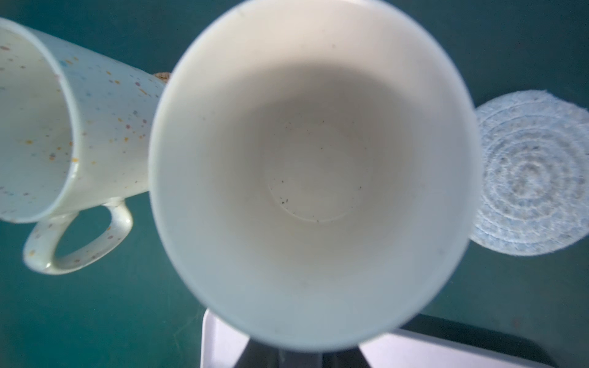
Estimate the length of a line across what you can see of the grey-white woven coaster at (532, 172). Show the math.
Actual size ≈ 11.3 cm
Edges: (529, 90), (529, 256)
Apparent size = 256 - 90 = 166 px
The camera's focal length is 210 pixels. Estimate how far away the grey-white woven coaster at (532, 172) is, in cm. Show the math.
Depth = focal length * actual size / apparent size = 210 * 11.3 / 166 = 14.3 cm
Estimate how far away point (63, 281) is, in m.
0.23
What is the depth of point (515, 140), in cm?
14.7
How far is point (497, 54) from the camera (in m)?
0.15
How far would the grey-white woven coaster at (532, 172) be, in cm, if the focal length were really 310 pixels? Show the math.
Depth = focal length * actual size / apparent size = 310 * 11.3 / 166 = 21.1 cm
